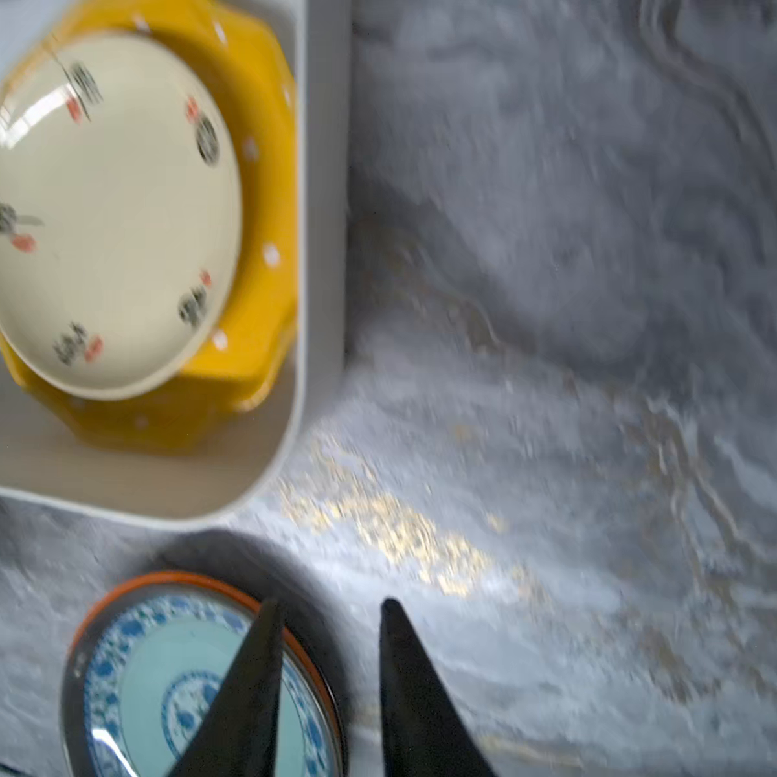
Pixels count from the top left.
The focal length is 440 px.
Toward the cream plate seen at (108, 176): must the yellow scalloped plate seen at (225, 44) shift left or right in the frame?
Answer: left
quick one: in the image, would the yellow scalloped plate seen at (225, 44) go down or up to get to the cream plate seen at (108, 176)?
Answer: down
